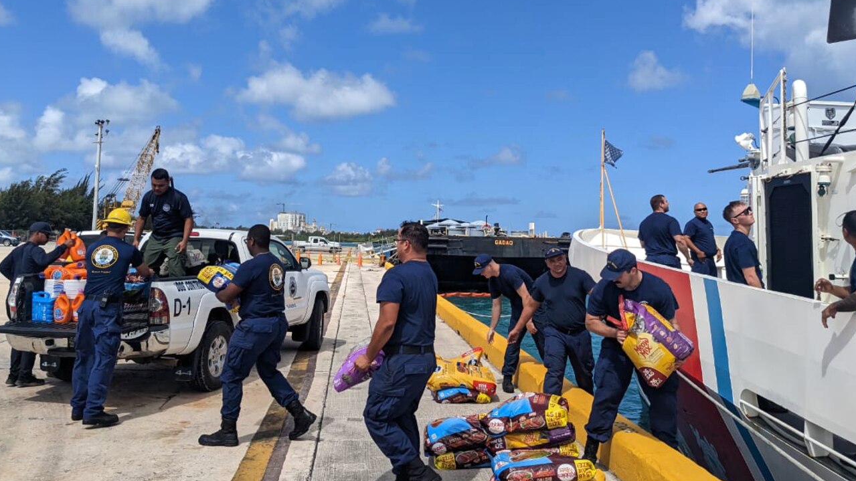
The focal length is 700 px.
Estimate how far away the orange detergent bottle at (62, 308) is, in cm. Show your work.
Endpoints: (61, 293), (62, 323)
Physical size ≈ 28.4 cm
Size in the image = sqrt((62 - 61)^2 + (323 - 293)^2) = 30 px
Distance from the camera = focal length * physical size / size in the image = 700 * 28.4 / 30 = 662.7 cm
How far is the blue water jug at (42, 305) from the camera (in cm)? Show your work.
Endpoints: (42, 291), (42, 322)
Physical size ≈ 30.6 cm
Size in the image = 322 - 291 = 31 px
Distance from the camera = focal length * physical size / size in the image = 700 * 30.6 / 31 = 691.0 cm
